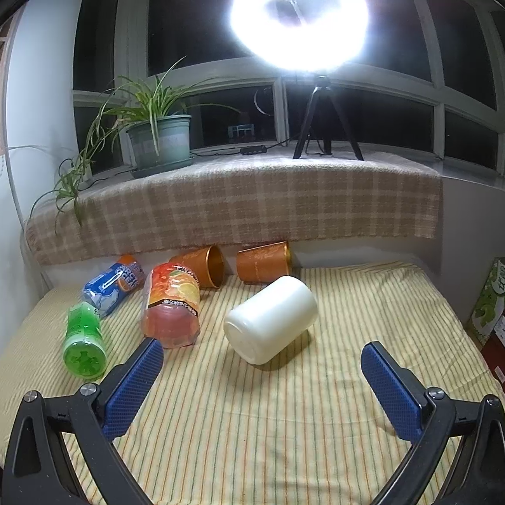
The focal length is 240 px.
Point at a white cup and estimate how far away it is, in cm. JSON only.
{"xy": [270, 318], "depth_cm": 24.5}
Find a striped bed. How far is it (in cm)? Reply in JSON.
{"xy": [296, 419], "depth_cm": 20.2}
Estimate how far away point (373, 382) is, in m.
0.090
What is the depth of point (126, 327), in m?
0.331
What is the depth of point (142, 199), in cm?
36.2
